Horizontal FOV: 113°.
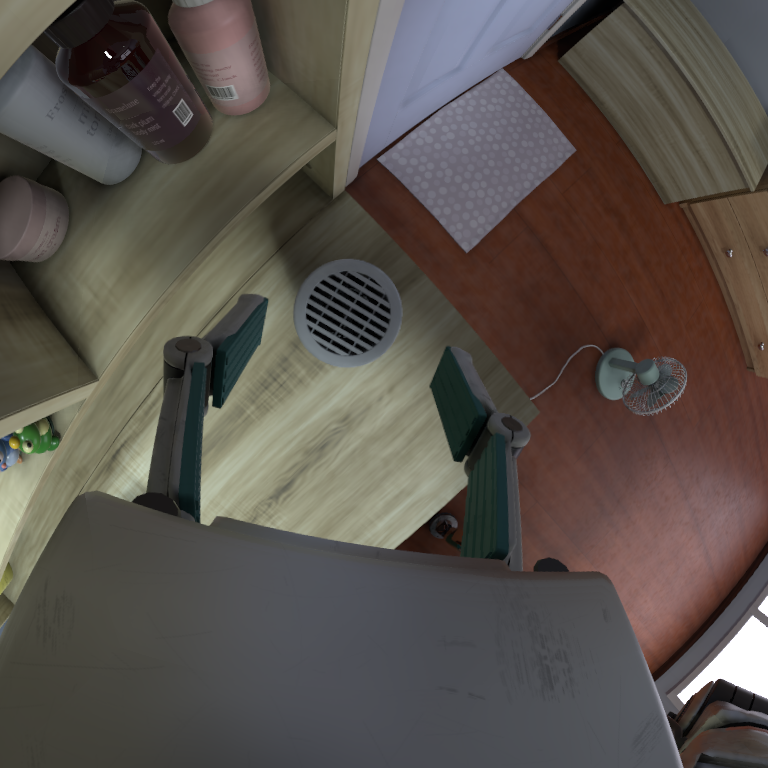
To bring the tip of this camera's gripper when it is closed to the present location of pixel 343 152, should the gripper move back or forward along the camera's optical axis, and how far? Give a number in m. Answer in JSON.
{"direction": "forward", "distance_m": 0.057}

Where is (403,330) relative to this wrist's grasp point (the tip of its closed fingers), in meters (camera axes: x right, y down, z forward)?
(0.033, -0.039, 0.193)

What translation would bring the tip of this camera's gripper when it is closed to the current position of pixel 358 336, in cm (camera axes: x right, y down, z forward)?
(-0.1, -1.7, 6.2)

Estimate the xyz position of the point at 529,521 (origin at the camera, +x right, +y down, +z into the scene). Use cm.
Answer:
(54.3, 51.3, 132.4)

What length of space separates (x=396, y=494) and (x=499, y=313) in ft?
2.933

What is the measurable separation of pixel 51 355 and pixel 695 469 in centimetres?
217.9

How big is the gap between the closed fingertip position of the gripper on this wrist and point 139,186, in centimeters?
16.1

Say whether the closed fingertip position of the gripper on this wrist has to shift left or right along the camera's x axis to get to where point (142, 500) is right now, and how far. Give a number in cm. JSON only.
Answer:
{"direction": "left", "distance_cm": 2.4}

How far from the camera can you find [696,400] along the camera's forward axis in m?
1.362

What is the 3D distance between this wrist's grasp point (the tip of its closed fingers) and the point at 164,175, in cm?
15.2

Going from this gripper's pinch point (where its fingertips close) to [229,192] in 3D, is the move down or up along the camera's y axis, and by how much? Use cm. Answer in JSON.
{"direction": "up", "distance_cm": 9.2}

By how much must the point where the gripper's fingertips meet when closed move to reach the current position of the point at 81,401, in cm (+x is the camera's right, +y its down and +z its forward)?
(-17.2, 2.2, 1.9)

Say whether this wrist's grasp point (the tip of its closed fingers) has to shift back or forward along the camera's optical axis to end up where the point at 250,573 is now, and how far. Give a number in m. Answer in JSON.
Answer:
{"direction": "back", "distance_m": 0.127}

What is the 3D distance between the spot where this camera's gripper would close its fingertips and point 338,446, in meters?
0.220

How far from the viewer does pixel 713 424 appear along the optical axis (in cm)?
141.5

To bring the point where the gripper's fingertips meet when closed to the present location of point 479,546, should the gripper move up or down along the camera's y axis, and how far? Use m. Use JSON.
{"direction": "down", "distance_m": 0.054}

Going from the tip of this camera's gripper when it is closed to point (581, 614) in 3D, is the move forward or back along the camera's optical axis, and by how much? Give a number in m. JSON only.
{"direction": "back", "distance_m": 0.120}

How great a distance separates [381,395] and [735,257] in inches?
65.39

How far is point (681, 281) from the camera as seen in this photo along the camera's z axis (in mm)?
1237

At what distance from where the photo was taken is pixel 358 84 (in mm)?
146
